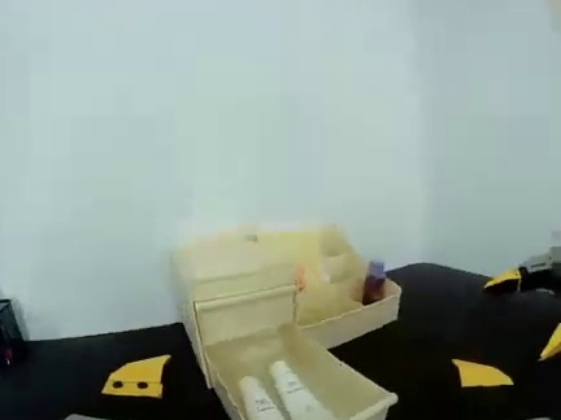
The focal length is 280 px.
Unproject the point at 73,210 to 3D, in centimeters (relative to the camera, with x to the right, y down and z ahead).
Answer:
(-35.1, -1.0, 36.8)

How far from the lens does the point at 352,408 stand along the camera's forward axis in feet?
0.708

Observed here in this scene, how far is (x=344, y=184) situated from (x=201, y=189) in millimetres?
322

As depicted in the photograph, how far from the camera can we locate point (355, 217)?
0.644 m

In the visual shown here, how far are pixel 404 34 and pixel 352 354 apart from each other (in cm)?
91.4

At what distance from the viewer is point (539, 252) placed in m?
0.453

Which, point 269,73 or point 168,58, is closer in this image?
point 168,58

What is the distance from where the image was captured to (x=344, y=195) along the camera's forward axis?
2.050ft

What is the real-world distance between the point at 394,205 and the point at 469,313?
366 millimetres

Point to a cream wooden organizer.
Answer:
(261, 259)

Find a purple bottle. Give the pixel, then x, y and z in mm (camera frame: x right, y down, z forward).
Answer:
[374,280], at (160, 119, 437)

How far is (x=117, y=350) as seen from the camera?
13.67 inches

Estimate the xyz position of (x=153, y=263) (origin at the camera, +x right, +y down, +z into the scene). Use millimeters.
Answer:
(-225, 89, 442)

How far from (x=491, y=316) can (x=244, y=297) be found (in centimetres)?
46.3

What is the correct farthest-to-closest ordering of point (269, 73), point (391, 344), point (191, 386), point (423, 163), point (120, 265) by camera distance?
point (423, 163), point (269, 73), point (120, 265), point (391, 344), point (191, 386)

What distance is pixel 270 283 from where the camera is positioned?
0.317 meters

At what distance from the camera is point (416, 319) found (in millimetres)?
428

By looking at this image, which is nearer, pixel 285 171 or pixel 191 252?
pixel 191 252

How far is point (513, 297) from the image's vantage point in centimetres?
43.9
